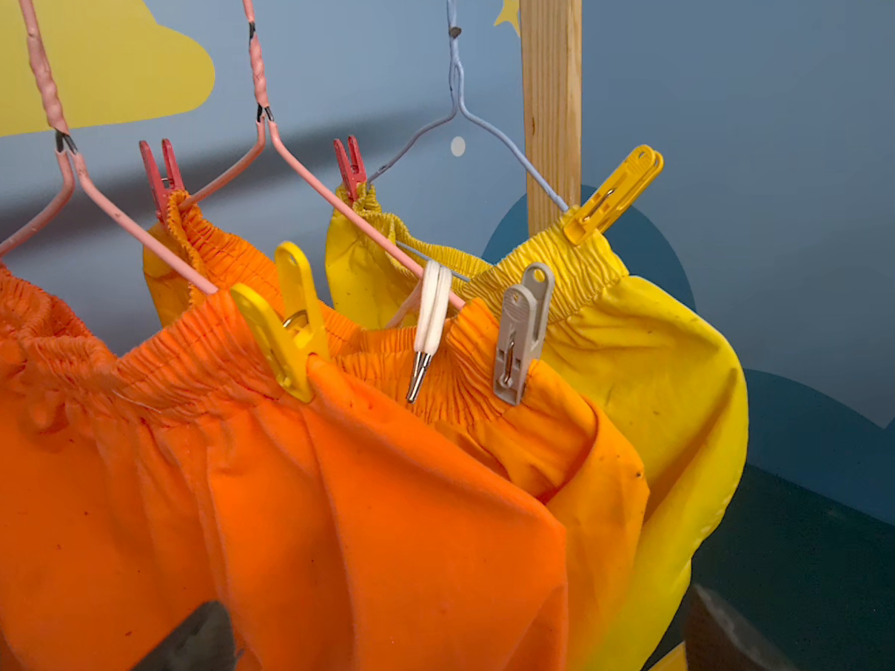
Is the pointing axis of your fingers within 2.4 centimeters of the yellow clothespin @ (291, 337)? nope
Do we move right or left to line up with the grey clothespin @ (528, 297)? right
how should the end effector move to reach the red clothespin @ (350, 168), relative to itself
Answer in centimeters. 8.7 to the left, 0.9 up, 35.4 forward
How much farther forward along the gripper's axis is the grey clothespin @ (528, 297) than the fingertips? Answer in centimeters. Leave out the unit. 10.3
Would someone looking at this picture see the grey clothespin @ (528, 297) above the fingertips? yep
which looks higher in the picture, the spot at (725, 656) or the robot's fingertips the robot's fingertips
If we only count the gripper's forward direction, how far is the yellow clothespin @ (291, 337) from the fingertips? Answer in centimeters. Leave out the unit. 9.5
